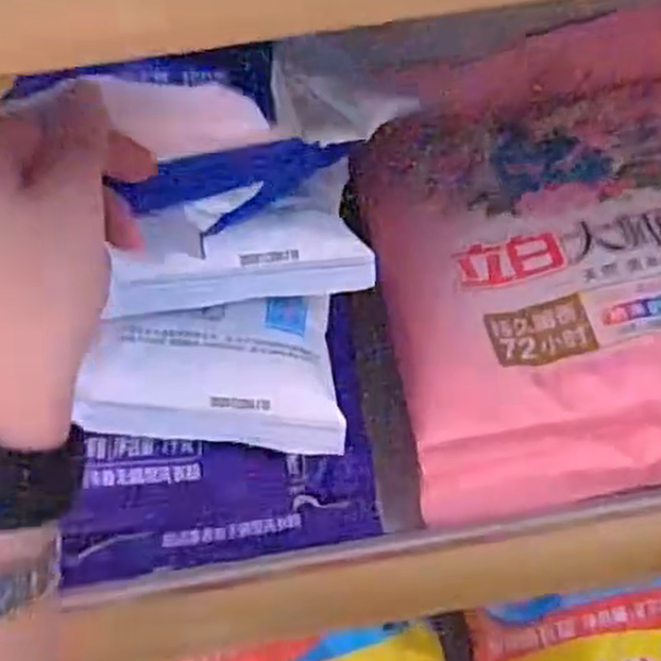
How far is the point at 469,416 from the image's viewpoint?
0.382 meters

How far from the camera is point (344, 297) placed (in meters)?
0.401

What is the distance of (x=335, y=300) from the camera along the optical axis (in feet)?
1.308

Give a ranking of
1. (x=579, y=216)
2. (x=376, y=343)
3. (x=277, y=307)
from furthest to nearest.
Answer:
(x=579, y=216)
(x=376, y=343)
(x=277, y=307)

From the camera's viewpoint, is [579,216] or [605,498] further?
[579,216]

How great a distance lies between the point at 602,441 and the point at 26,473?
0.249m

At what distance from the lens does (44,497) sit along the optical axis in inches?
9.96

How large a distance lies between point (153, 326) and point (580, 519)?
209mm

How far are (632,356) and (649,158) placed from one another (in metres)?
0.140

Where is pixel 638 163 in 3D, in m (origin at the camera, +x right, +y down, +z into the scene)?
(0.177, -0.096, 0.460)

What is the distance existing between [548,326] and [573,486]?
0.078m

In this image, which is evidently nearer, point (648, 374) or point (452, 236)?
point (648, 374)

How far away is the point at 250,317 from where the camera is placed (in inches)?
13.74

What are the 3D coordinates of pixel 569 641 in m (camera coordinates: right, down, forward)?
(0.171, 0.222, 0.585)

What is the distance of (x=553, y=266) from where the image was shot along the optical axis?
1.378 feet

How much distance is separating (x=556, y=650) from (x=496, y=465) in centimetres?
27.8

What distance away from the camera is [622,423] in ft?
1.236

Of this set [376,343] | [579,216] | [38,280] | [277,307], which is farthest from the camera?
[579,216]

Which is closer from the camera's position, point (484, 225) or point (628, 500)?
point (628, 500)

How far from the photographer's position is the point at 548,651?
58.6 cm

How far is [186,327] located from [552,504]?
0.183 meters

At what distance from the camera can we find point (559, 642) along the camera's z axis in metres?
0.586

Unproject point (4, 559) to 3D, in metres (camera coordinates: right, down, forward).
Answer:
(-0.091, 0.064, 0.242)
